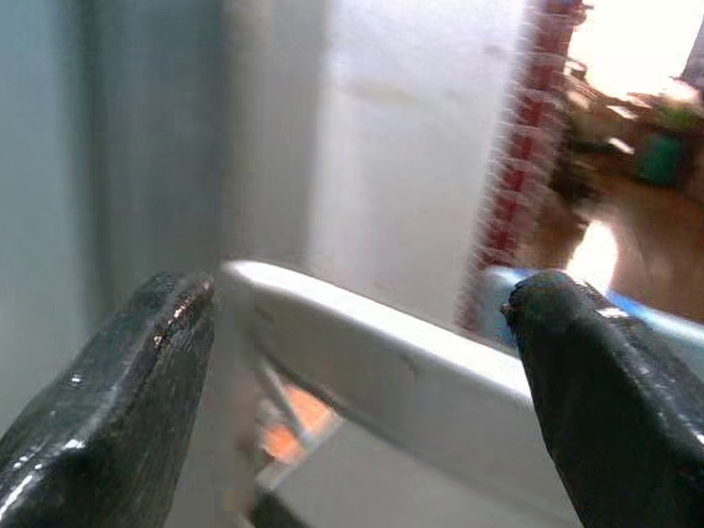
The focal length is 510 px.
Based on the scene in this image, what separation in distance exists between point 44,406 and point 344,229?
87.2cm

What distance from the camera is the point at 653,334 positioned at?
0.07m

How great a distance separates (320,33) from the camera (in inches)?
32.68

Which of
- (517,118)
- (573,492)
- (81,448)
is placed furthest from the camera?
(517,118)

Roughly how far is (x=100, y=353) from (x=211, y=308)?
0.099 ft

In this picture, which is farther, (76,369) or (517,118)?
(517,118)

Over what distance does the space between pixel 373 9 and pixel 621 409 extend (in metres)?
0.85

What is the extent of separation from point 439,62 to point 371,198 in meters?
0.24

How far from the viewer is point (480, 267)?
85.2 cm

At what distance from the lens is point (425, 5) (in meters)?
0.77

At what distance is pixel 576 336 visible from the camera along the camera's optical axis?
8.0 centimetres

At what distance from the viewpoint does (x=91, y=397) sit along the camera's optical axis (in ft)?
0.20

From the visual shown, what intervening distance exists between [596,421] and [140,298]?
0.07 m

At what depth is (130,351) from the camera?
0.07 m

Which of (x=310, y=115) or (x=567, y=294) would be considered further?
(x=310, y=115)

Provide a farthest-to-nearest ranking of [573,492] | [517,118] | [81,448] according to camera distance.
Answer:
[517,118]
[573,492]
[81,448]

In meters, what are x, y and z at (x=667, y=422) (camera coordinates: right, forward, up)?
(0.038, 0.062, -0.019)

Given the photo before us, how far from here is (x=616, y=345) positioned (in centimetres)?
7.2

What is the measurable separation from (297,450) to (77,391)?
1.982 ft

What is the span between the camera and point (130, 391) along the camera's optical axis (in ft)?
0.21

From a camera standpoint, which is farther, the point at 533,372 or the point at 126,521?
the point at 533,372

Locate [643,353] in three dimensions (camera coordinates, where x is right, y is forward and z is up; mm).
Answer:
(39, 70, -12)

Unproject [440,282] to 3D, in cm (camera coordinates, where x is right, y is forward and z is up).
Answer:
(15.5, 89.9, -3.2)
